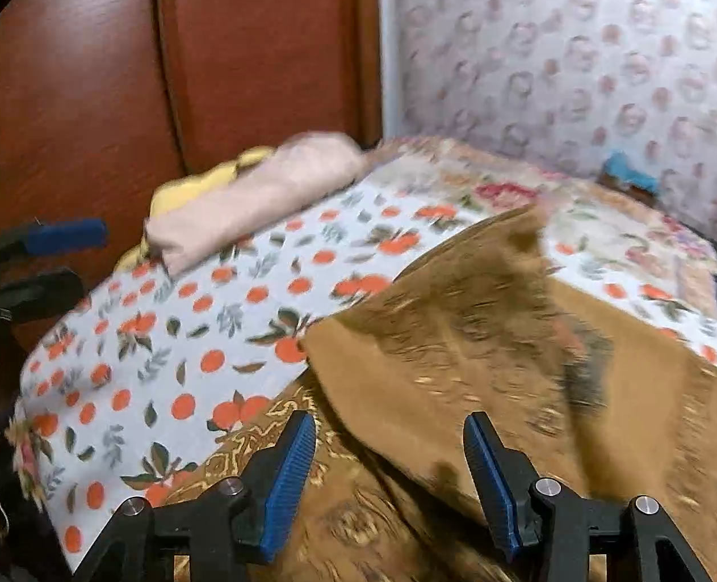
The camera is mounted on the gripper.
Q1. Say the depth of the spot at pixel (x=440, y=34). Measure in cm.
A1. 162.4 cm

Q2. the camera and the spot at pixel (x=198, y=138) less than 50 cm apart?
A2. no

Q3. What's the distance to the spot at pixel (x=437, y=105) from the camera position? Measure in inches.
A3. 75.8 in

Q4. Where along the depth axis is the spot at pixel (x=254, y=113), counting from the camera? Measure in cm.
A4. 93.1 cm

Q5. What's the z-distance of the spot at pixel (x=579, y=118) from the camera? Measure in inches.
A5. 56.6 in

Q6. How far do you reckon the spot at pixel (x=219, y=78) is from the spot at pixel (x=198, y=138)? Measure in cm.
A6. 18.0 cm

